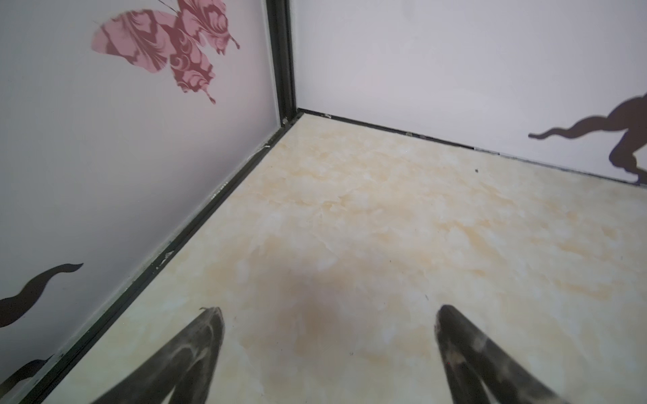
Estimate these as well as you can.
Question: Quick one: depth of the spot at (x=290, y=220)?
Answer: 11.1 inches

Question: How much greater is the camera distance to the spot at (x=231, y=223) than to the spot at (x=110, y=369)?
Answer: 3.9 inches

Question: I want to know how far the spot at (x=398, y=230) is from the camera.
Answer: 10.9 inches

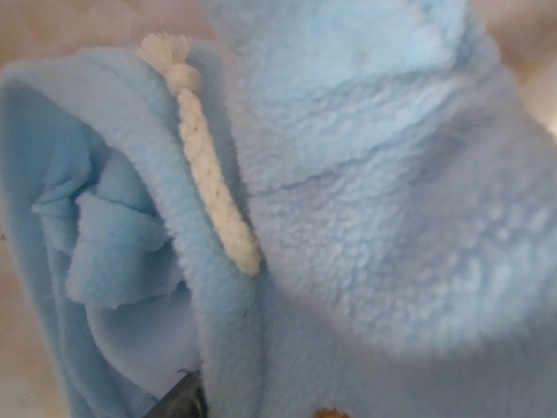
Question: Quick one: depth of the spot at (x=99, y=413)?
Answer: 4.9 inches

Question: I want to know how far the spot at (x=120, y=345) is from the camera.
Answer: 4.4 inches

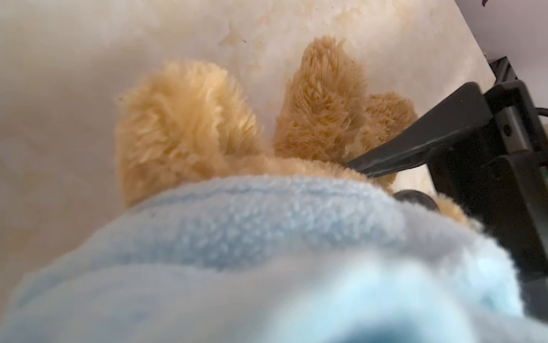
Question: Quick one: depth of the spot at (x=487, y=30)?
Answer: 23.8 inches

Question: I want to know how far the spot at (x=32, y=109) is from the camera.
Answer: 8.7 inches

